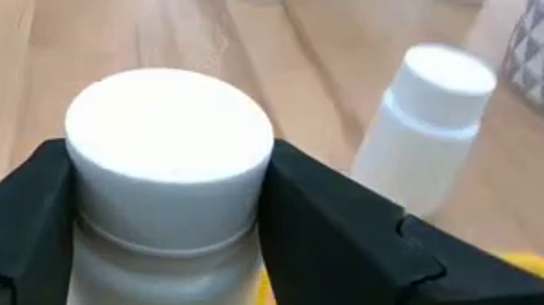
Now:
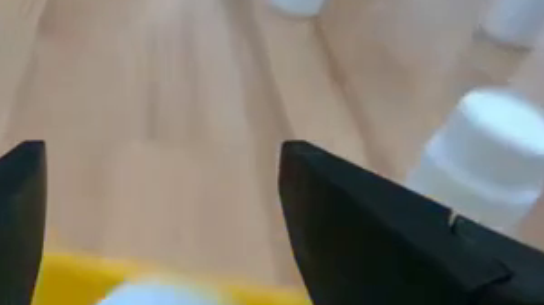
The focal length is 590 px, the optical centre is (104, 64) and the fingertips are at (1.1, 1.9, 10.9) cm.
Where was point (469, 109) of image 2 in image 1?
[411, 64]
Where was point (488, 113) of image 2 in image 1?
[427, 65]
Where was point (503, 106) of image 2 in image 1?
[441, 56]
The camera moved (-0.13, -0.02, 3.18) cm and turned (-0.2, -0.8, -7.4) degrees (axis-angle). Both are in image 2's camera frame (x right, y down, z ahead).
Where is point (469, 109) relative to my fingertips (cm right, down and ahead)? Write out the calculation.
Same point in image 1: (411, 64)
Lens distortion: small
With the camera's turn undone = (411, 64) rotated by (0.2, 0.8, 7.4) degrees = (419, 102)
Parallax in x = 419 − 469 = -50 px
Pixels from centre = 419 − 104 = 315 px
Depth = (focal length × move right − pixels from centre × move ahead) ÷ parallax = (590 × (-0.13) − 315 × 3.18) ÷ (-50) = (-76.7 − 1001.7) ÷ (-50) = -1078.4 ÷ (-50) = 21.6 cm
Right of the camera = (x − centre x) × depth ÷ focal length = (469 − 104) × 21.6 ÷ 590 = 13.4 cm
Down from the camera = (y − centre y) × depth ÷ focal length = (109 − 64) × 21.6 ÷ 590 = 1.6 cm
Offset = (right, down, depth) − fingertips = (13.4, 1.6, 21.6) − (1.1, 1.9, 10.9) = (12.3, -0.3, 10.7) cm
Would closing now pinch that exact spot? no
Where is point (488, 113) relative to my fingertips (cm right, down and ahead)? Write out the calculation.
Same point in image 1: (427, 65)
Lens distortion: small
With the camera's turn undone = (427, 65) rotated by (0.2, 0.8, 7.4) degrees = (435, 105)
Parallax in x = 435 − 488 = -53 px
Pixels from centre = 435 − 104 = 331 px
Depth = (focal length × move right − pixels from centre × move ahead) ÷ parallax = (590 × (-0.13) − 331 × 3.18) ÷ (-53) = (-76.7 − 1052.58) ÷ (-53) = -1129.28 ÷ (-53) = 21.3 cm
Right of the camera = (x − centre x) × depth ÷ focal length = (488 − 104) × 21.3 ÷ 590 = 13.9 cm
Down from the camera = (y − centre y) × depth ÷ focal length = (113 − 64) × 21.3 ÷ 590 = 1.8 cm
Offset = (right, down, depth) − fingertips = (13.9, 1.8, 21.3) − (1.1, 1.9, 10.9) = (12.8, -0.1, 10.4) cm
Would closing now pinch that exact spot? no
